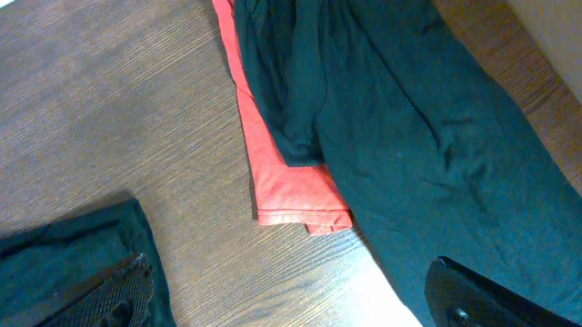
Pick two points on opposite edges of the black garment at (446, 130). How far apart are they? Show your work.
Actual size ≈ 20.1 cm
Edge pixels: (351, 209), (500, 86)
Size in pixels = √((500 − 351)² + (209 − 86)²) = 193 px
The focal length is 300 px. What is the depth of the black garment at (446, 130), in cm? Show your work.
Distance from the camera = focal length × actual size / size in pixels = 300 × 20.1 / 193 = 31.2 cm
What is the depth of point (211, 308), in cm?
29.5
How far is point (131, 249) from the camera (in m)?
0.291
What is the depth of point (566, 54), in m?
0.330
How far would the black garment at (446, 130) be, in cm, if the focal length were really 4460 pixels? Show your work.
Distance from the camera = focal length × actual size / size in pixels = 4460 × 20.1 / 193 = 464.5 cm
